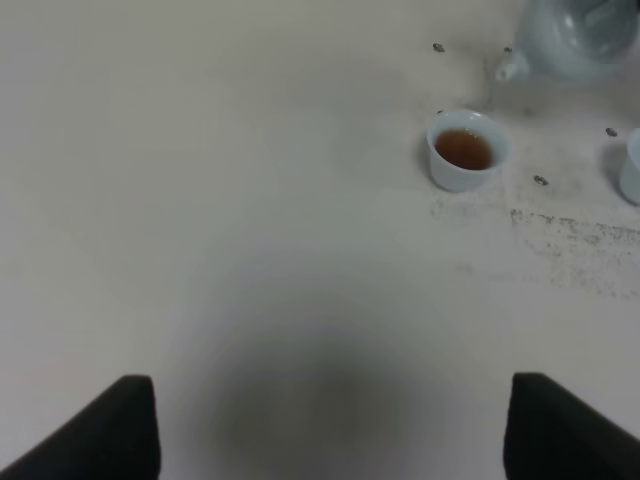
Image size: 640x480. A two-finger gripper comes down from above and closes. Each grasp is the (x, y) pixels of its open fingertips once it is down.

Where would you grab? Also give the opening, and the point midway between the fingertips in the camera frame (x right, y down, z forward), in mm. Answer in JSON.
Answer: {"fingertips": [[407, 145], [511, 185]], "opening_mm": 83, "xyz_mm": [106, -54, 463]}

